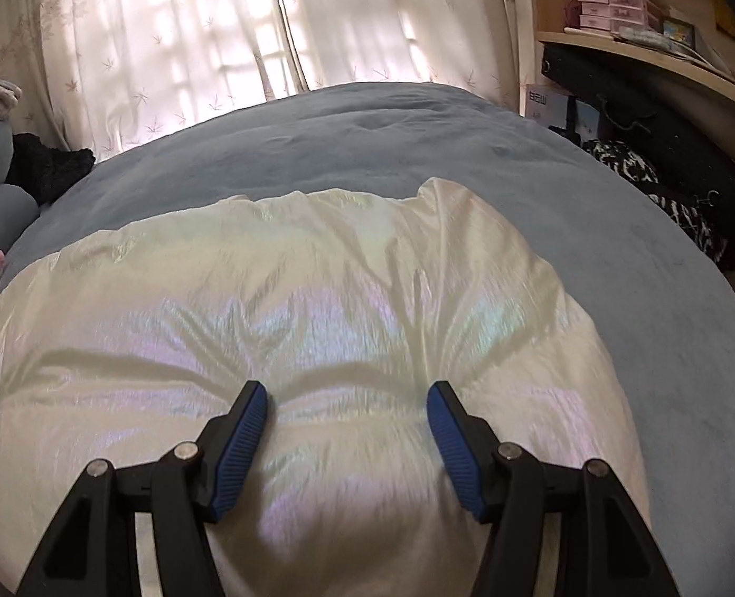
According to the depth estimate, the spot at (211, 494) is 5.9 centimetres from the camera.
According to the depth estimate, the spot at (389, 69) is 93.9 centimetres from the camera.
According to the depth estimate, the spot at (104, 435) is 9.3 centimetres from the camera.
